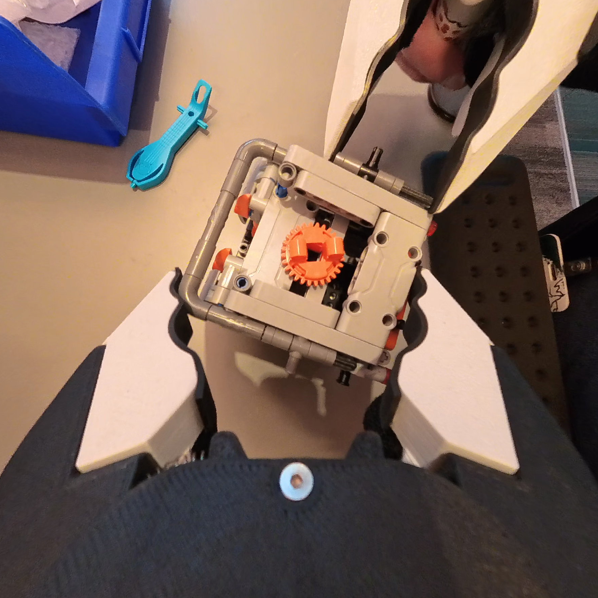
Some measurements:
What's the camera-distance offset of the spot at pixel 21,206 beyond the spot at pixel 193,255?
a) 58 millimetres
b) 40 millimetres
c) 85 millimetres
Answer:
c) 85 millimetres
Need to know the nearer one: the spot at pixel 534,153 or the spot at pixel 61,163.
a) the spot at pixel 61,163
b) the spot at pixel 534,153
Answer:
a) the spot at pixel 61,163
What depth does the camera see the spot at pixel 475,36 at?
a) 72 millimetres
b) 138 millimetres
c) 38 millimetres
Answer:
b) 138 millimetres
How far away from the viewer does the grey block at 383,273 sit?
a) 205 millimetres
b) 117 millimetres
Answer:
b) 117 millimetres
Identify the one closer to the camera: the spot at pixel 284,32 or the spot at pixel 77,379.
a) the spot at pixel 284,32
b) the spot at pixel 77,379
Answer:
b) the spot at pixel 77,379
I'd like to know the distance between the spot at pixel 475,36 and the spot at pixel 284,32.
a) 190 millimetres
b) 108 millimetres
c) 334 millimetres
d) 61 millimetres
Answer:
a) 190 millimetres
